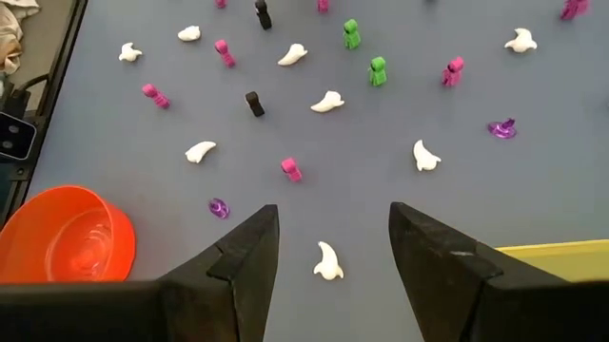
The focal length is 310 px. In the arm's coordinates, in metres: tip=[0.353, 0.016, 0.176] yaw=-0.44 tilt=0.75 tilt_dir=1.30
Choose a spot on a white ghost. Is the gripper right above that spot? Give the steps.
White ghost: at (328, 261)
Going straight down, the gripper lands at: (347, 266)
Error right in the image ≈ -0.016 m
Error up in the image ≈ 0.003 m
Image right, in the arm's axes = (cos(yaw), sin(yaw)) = (cos(-0.44), sin(-0.44)) = (0.905, -0.426)
Image up, in the arm's axes = (-sin(yaw), cos(yaw)) = (0.426, 0.905)
Move = error right × image right + error up × image up = -0.016 × (0.905, -0.426) + 0.003 × (0.426, 0.905) = (-0.013, 0.010) m
Goal = tip + move = (0.353, 0.016) + (-0.013, 0.010) = (0.340, 0.026) m
Length of the move = √((-0.013)² + 0.010²) = 0.016 m
Lined up (within 0.02 m)? 0.016 < 0.02, so yes
